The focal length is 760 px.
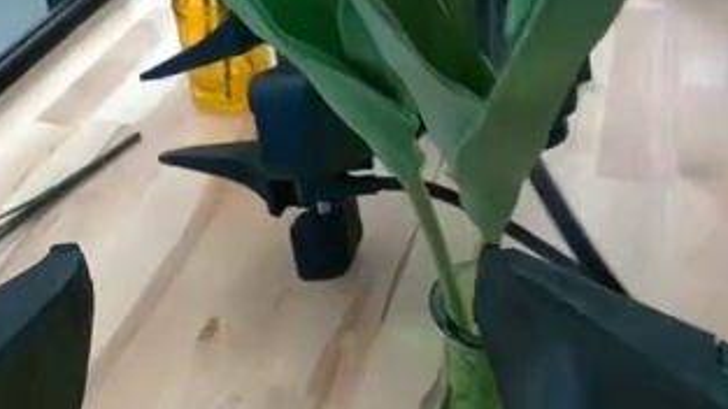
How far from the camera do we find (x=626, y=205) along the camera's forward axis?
1.519ft

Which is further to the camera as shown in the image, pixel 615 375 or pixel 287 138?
pixel 287 138

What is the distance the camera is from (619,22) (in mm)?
620

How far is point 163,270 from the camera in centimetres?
42.9

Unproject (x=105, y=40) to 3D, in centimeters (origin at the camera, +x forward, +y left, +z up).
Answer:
(63.5, 22.9, 14.6)

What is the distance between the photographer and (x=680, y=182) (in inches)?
18.80

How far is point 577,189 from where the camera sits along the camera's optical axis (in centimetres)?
47.4

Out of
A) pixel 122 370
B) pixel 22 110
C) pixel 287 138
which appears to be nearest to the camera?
pixel 287 138

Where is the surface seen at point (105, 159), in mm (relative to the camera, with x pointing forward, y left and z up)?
(505, 180, 31)

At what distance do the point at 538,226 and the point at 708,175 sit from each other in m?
0.11

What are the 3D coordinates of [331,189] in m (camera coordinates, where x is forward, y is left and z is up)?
(0.346, 0.016, 0.007)

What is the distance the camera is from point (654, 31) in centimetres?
60.5

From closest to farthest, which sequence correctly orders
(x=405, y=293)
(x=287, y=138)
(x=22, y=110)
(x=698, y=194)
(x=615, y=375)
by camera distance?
(x=615, y=375)
(x=287, y=138)
(x=405, y=293)
(x=698, y=194)
(x=22, y=110)

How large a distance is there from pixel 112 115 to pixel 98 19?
16.5cm

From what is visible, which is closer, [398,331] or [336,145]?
[336,145]

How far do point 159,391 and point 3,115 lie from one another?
11.99 inches

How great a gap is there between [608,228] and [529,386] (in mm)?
369

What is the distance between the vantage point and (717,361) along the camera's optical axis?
0.259 ft

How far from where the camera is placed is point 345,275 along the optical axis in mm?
425

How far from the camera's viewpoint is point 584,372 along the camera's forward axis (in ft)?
0.29

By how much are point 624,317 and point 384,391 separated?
0.956ft

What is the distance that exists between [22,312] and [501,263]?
2.42 inches

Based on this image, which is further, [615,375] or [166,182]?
[166,182]
